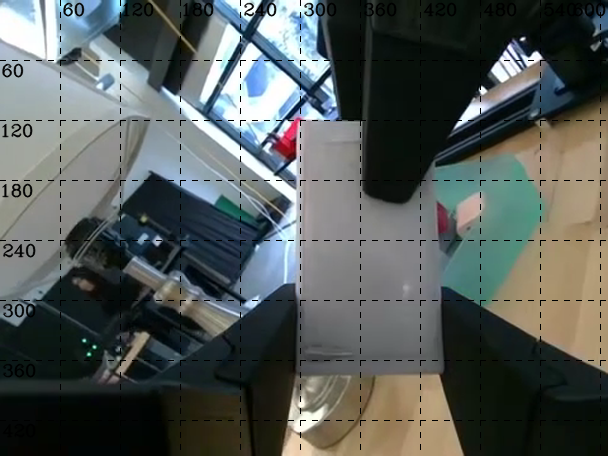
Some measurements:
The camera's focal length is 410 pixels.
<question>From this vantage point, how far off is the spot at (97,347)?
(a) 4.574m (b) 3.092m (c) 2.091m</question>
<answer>(b)</answer>
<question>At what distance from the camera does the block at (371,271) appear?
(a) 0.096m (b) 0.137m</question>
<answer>(a)</answer>
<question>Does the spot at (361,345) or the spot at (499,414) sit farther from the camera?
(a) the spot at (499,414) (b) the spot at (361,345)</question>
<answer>(b)</answer>
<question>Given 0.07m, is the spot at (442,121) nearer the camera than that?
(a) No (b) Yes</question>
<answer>(a)</answer>
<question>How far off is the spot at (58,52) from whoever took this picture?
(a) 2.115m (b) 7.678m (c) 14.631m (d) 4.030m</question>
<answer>(d)</answer>
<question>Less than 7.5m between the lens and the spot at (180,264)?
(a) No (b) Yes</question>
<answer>(b)</answer>
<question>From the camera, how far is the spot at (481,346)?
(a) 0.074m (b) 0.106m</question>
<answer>(a)</answer>
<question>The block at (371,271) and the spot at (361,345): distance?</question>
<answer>0.017m.</answer>
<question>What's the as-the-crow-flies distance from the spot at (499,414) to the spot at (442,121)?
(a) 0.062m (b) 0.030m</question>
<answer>(a)</answer>
